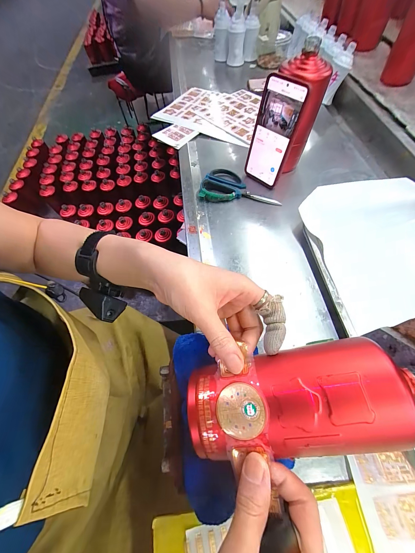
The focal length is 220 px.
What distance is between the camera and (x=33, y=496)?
12.0 centimetres

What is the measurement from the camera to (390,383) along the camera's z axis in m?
0.173

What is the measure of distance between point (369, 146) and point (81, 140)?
60.08 inches

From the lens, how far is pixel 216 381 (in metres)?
0.195

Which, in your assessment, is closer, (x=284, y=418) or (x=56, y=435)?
(x=56, y=435)

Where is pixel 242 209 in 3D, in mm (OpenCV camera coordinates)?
(69, -134, 442)

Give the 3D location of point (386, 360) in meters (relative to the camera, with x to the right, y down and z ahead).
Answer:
(0.144, 0.068, 0.178)

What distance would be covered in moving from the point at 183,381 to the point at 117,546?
0.237 meters

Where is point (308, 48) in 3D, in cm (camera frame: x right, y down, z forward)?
(16.2, -36.5, 35.5)

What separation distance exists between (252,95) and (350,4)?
0.458 meters

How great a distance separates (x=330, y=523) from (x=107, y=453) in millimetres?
255

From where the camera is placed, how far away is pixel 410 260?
1.307 feet

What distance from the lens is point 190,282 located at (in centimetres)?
19.8

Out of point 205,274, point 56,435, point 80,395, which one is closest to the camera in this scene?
point 56,435

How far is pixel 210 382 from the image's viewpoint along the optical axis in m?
0.196

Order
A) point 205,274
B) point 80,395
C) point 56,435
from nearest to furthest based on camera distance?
1. point 56,435
2. point 80,395
3. point 205,274

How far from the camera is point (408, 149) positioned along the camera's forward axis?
1.525 ft

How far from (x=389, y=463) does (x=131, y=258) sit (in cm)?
35.9

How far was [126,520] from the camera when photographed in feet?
0.936

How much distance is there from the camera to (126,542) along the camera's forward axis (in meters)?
0.272

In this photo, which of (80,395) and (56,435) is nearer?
(56,435)

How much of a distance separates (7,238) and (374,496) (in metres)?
0.477

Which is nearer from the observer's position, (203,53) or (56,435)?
(56,435)
